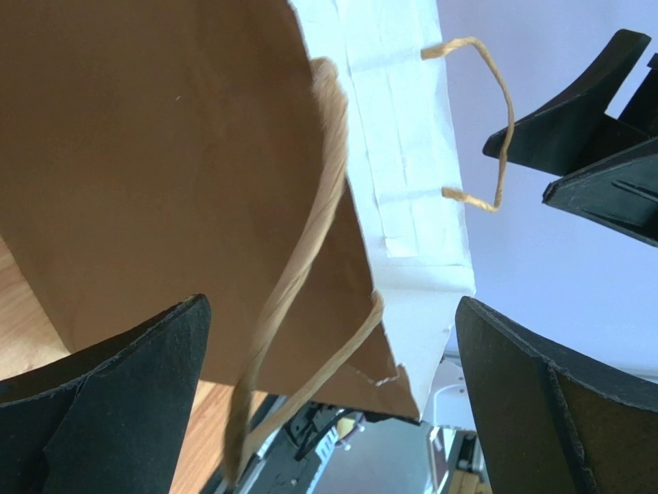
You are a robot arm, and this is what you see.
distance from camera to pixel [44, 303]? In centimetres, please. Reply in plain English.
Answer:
Roughly 30.8 cm.
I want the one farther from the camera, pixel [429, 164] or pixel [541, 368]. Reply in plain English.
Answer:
Probably pixel [429, 164].
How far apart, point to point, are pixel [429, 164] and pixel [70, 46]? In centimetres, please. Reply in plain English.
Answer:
approx 17.9 cm
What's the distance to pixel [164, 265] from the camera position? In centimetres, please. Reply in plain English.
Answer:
That's 21.9 cm.
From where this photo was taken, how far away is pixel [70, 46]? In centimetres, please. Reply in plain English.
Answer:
Depth: 17.5 cm.
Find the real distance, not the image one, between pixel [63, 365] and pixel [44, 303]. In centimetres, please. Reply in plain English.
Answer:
Just about 26.2 cm.
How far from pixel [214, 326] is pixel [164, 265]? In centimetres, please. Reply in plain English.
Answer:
approx 4.0 cm
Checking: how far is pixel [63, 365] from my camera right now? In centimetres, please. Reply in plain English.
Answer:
It's roughly 8.9 cm from the lens.
